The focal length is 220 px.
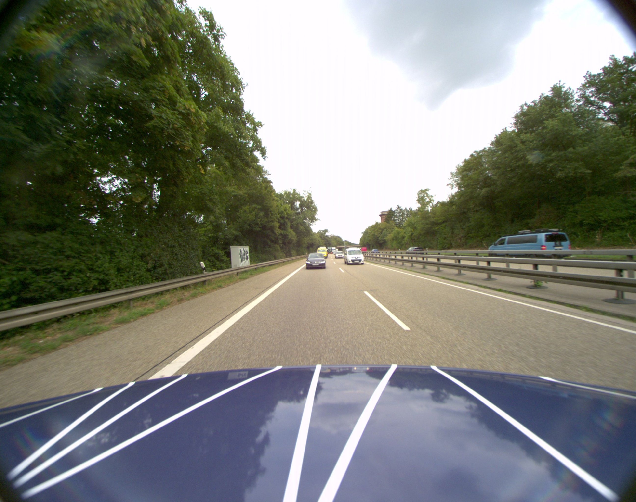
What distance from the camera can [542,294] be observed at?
6.91 meters

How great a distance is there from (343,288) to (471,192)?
94.0ft

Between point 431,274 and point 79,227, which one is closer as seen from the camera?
point 79,227

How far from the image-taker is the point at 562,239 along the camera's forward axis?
13.5 metres

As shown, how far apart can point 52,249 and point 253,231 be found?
19931 millimetres

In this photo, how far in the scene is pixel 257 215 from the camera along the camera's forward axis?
922 inches

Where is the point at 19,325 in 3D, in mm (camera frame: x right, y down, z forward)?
(-5146, 1236, 3838)

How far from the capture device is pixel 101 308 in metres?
5.19

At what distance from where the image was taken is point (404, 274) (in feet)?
46.5

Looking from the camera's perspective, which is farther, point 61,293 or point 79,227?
point 79,227

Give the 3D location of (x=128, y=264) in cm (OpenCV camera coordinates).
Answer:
(-684, 38, 803)

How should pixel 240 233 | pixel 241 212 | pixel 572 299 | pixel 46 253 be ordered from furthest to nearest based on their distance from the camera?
pixel 241 212 → pixel 240 233 → pixel 572 299 → pixel 46 253

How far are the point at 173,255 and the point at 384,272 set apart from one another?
500 inches

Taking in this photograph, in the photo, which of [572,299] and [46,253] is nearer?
[46,253]

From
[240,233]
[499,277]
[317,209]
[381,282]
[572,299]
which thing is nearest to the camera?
[572,299]

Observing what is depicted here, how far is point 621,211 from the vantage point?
19101mm

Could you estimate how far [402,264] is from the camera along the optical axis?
19.1 m

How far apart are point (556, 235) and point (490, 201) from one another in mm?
20559

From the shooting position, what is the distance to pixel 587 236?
44.5 ft

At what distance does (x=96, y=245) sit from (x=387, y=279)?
481 inches

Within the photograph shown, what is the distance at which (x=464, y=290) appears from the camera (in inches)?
341

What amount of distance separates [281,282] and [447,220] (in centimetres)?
4783

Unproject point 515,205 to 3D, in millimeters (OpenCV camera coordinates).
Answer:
(25287, -6207, 28773)
